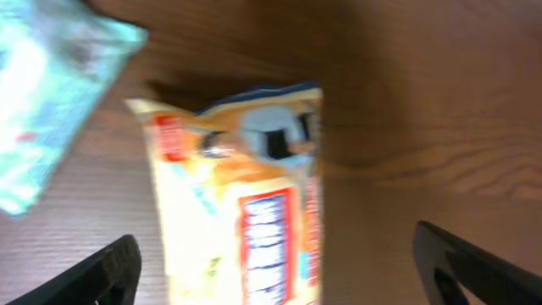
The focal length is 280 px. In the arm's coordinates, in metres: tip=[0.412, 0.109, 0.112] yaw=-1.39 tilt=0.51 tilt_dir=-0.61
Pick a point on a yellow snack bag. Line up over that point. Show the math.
Yellow snack bag: at (234, 152)
Spot straight below the gripper: (224, 202)
Error right in the picture ≈ 0.005 m
Error up in the picture ≈ 0.030 m
Picture right, in the arm's axes = (cos(yaw), sin(yaw)) = (cos(-1.39), sin(-1.39)) = (0.180, -0.984)
Picture up, in the arm's axes = (-sin(yaw), cos(yaw)) = (0.984, 0.180)
Move = error right * picture right + error up * picture up = 0.005 * (0.180, -0.984) + 0.030 * (0.984, 0.180) = (0.030, 0.000) m
Target = tip + move = (0.412, 0.109) + (0.030, 0.000) = (0.442, 0.109) m
Length of the move = sqrt(0.030^2 + 0.000^2) = 0.030 m
Lined up before moving (within 0.02 m)? 0.030 >= 0.02, so no
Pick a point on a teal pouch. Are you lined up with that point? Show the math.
Teal pouch: at (66, 47)
Spot straight below the gripper: (224, 202)
Error right in the picture ≈ -0.085 m
Error up in the picture ≈ 0.091 m
Picture right, in the arm's axes = (cos(yaw), sin(yaw)) = (cos(-1.39), sin(-1.39)) = (0.180, -0.984)
Picture up, in the arm's axes = (-sin(yaw), cos(yaw)) = (0.984, 0.180)
Move = error right * picture right + error up * picture up = -0.085 * (0.180, -0.984) + 0.091 * (0.984, 0.180) = (0.074, 0.100) m
Target = tip + move = (0.412, 0.109) + (0.074, 0.100) = (0.486, 0.209) m
Length of the move = sqrt(0.074^2 + 0.100^2) = 0.124 m
Lined up (within 0.02 m)? 0.124 >= 0.02, so no
